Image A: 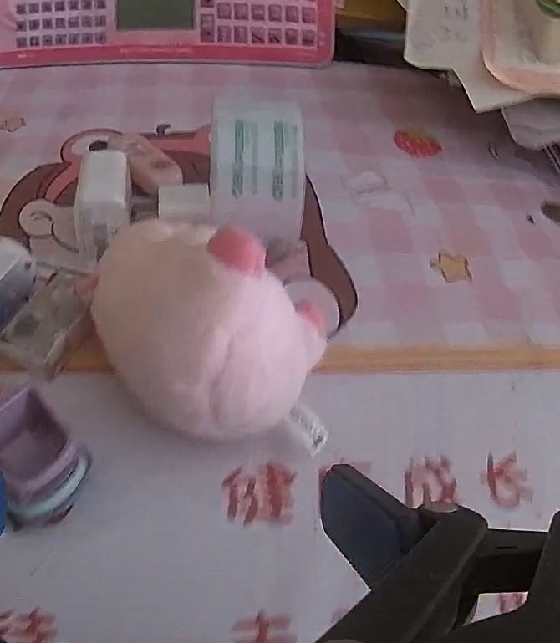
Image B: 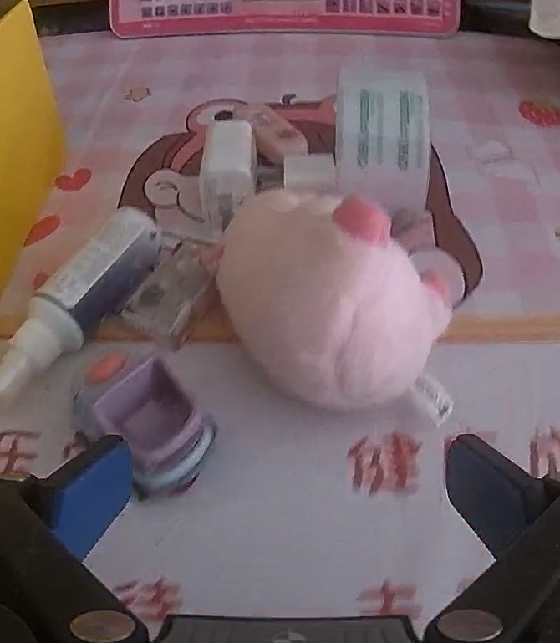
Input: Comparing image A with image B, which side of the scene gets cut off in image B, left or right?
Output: right
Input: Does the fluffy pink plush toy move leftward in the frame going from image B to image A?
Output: yes
